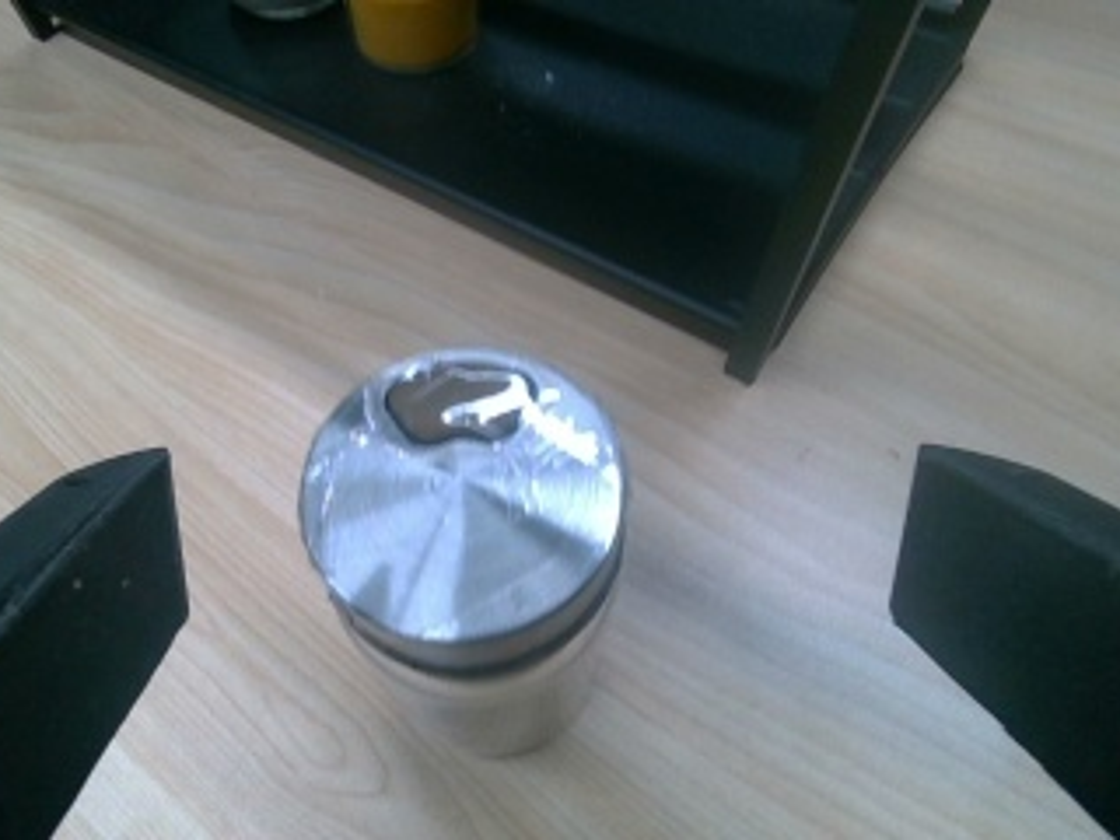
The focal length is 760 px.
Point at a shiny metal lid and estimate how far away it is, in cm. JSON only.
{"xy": [463, 488], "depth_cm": 12.3}
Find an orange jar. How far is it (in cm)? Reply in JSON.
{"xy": [432, 43], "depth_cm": 33.8}
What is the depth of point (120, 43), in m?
0.38
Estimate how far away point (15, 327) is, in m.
0.30
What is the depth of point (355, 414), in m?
0.13
